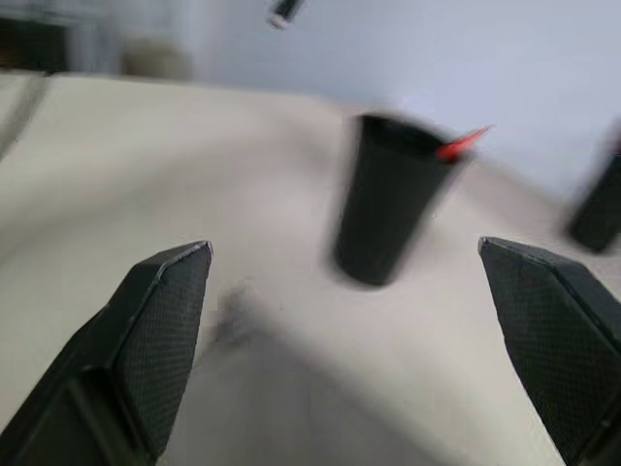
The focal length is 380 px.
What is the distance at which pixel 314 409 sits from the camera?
0.20 meters

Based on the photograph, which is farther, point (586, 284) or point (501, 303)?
point (501, 303)

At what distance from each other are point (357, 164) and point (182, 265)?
0.18m

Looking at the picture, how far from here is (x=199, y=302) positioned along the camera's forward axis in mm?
95

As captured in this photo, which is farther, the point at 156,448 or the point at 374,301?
the point at 374,301

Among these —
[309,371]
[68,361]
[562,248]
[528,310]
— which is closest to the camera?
[68,361]

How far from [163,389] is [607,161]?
19.53 inches

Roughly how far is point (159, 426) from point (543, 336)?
0.242 feet

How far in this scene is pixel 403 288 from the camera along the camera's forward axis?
29.9cm

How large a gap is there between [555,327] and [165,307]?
7.2 cm

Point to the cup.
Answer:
(388,199)

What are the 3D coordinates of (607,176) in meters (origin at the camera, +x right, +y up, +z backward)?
(0.327, 0.061, -0.411)

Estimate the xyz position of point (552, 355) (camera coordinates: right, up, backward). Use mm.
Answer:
(46, -23, -71)

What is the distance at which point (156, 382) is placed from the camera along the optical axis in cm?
6.7

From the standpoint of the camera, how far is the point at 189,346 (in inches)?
3.40

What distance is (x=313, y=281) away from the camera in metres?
0.29

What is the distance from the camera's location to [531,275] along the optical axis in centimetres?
7.8

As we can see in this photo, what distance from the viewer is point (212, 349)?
0.21 metres
